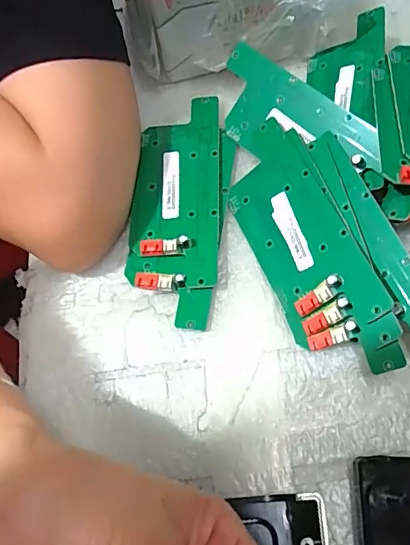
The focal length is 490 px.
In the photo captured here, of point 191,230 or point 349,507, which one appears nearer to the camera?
point 349,507

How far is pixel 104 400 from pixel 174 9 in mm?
234

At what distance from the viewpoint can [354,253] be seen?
0.840 ft

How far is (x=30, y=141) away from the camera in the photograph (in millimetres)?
256

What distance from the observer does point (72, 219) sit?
27.7 cm

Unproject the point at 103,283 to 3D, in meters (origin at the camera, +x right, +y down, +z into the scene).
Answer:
(-0.060, 0.006, 0.298)

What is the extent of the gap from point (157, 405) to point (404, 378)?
0.135 m

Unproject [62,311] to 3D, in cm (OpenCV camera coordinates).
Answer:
(-8.3, 2.3, 29.4)

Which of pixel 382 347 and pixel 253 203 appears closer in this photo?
pixel 382 347

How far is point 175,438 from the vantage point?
0.867 feet

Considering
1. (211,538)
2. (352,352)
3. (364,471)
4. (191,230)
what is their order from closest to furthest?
1. (211,538)
2. (364,471)
3. (352,352)
4. (191,230)

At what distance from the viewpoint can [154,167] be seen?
31.9cm

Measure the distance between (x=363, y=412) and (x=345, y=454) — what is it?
0.075 ft

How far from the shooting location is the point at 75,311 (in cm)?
29.3

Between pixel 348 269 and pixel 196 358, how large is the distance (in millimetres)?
98

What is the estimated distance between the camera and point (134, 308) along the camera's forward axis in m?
0.291

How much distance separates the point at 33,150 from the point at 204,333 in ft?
0.437

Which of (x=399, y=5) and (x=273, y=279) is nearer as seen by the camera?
(x=273, y=279)

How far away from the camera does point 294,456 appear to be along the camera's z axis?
25.4cm

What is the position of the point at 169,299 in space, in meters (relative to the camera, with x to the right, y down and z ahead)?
(-0.021, 0.016, 0.291)

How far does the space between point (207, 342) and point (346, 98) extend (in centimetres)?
18.3

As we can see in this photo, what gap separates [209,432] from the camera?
10.36 inches

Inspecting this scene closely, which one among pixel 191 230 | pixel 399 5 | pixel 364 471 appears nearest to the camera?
pixel 364 471
